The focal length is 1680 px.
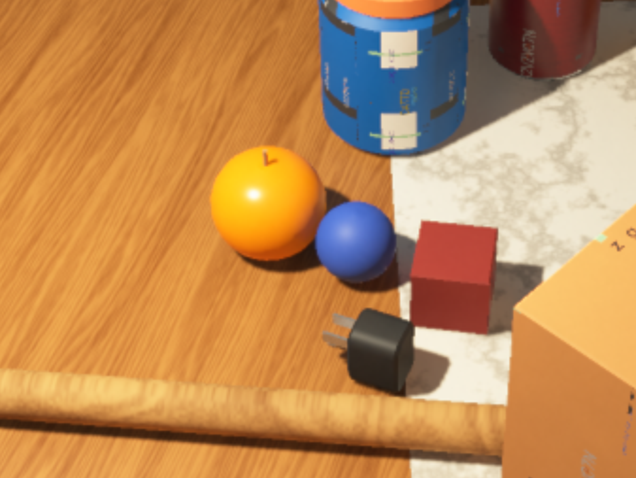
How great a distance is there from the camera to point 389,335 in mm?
827

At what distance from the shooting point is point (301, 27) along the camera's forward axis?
3.447 ft

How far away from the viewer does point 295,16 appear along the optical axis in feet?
3.474

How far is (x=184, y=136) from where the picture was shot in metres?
0.984

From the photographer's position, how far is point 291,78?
1017mm

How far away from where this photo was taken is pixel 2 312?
0.894m

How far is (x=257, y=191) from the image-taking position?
875 mm

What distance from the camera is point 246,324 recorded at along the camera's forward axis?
0.883 metres

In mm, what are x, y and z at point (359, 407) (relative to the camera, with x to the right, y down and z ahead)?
(20, 80, 810)

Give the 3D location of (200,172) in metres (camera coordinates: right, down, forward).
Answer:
(-0.067, -0.038, 0.963)

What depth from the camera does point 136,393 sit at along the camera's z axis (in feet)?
2.693

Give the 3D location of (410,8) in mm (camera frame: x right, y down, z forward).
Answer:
(49, -122, 888)
